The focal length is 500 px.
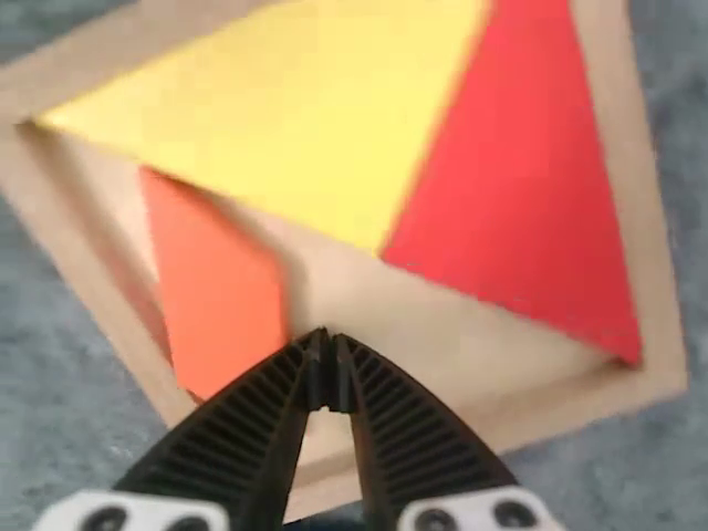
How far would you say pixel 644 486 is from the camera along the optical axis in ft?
0.50

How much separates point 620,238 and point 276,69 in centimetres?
8.8

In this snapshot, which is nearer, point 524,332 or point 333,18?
point 333,18

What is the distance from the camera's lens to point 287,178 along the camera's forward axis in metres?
0.11

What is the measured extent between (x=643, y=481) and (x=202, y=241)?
0.479ft

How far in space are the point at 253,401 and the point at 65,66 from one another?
3.12 inches

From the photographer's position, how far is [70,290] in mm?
122

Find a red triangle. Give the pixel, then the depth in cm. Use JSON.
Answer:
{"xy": [520, 188], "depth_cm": 11.6}

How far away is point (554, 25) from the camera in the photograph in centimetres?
10.3

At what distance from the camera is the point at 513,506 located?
0.245ft

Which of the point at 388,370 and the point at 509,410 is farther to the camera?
the point at 509,410

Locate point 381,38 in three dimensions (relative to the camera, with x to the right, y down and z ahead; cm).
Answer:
(0.7, -4.6, 10.3)

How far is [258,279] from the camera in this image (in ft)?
0.39

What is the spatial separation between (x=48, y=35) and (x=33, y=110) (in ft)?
0.05

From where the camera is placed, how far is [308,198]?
0.12m

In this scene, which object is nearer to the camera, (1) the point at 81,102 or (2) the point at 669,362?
(1) the point at 81,102

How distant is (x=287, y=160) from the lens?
11.3 centimetres

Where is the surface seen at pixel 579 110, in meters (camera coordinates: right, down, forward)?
(0.050, -0.033, 0.110)
